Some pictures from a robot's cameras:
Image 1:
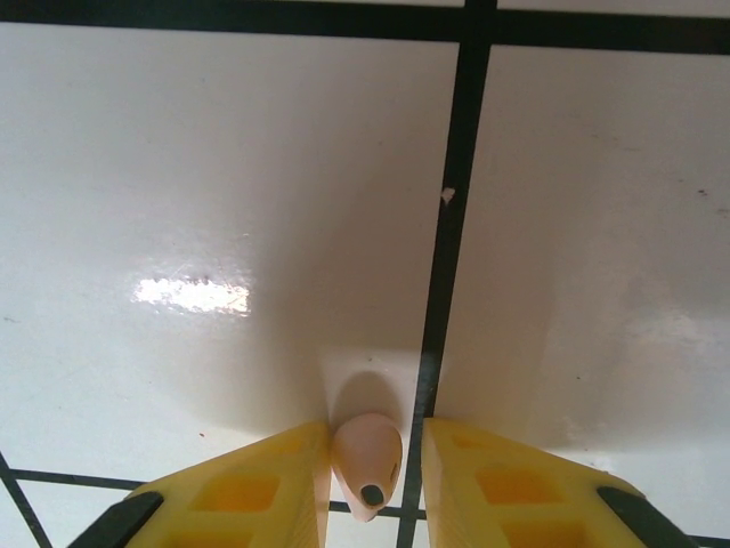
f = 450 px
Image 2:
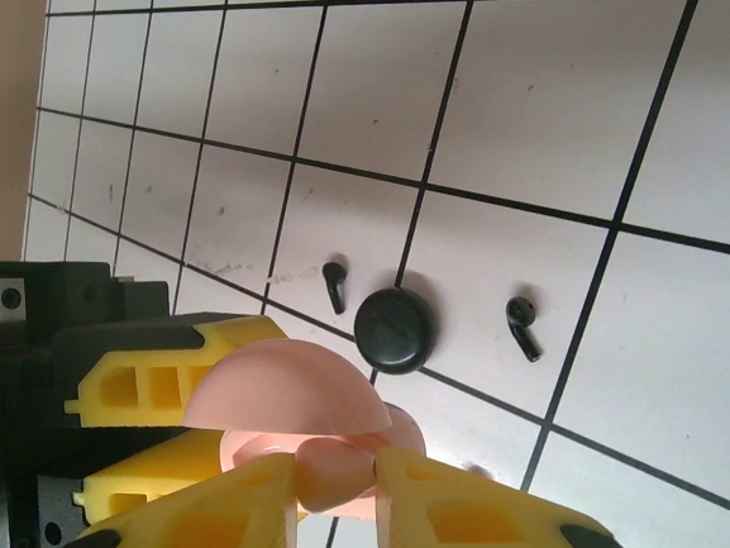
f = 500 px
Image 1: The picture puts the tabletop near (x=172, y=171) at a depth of 7 cm.
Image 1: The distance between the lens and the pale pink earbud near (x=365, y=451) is 8 cm.
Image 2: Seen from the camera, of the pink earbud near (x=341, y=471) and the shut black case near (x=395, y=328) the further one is the shut black case.
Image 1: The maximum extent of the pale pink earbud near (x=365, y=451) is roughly 2 cm.
